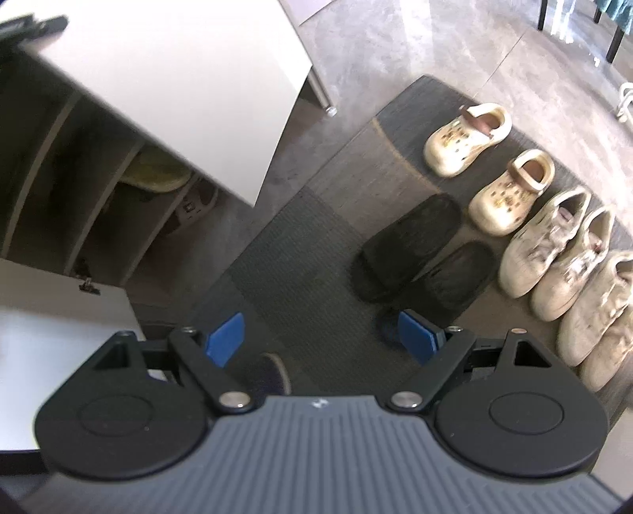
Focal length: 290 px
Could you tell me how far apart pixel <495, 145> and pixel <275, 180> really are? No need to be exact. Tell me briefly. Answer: From pixel <495, 145> to pixel <275, 180> it is 55 centimeters.
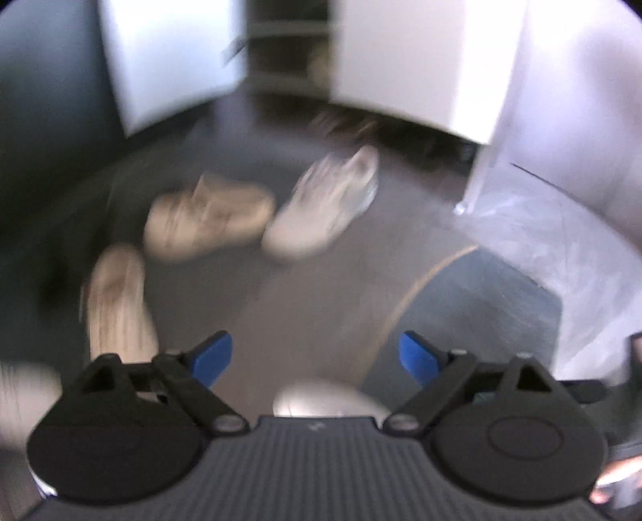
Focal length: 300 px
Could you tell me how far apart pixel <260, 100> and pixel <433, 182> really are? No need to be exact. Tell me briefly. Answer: From pixel <260, 100> to pixel <433, 182> it is 63 centimeters.
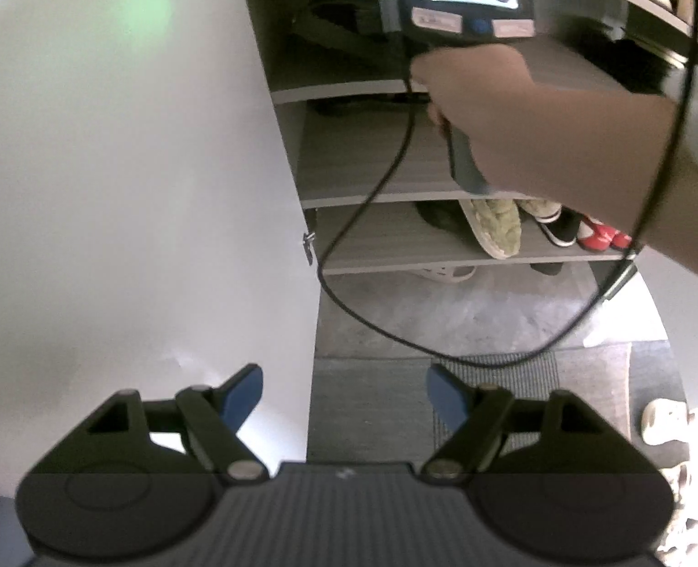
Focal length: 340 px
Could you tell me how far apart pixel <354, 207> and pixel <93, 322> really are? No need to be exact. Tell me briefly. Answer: From pixel <354, 207> to pixel <93, 322> it is 57 centimeters.
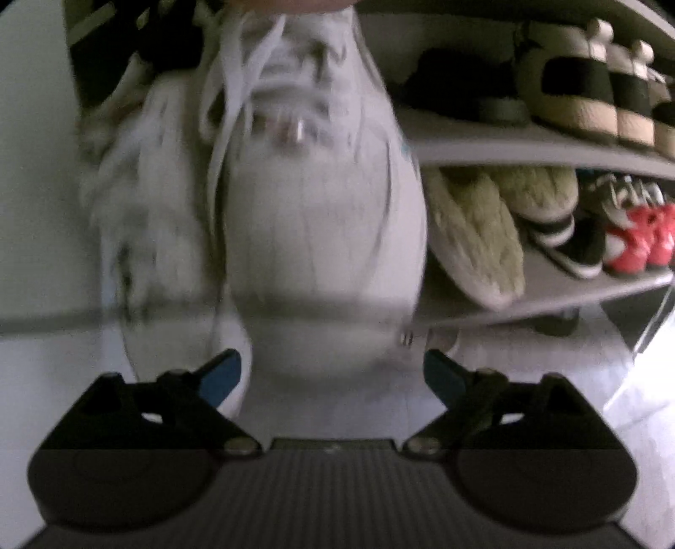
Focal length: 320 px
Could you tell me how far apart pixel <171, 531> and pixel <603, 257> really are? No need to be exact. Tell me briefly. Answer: From pixel <171, 531> to pixel <603, 257> it is 45 centimeters.
